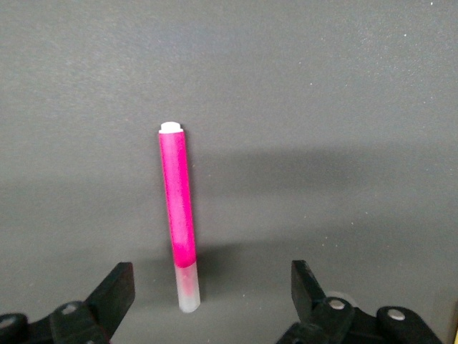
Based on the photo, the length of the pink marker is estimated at 0.14 m.
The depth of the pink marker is 0.17 m.
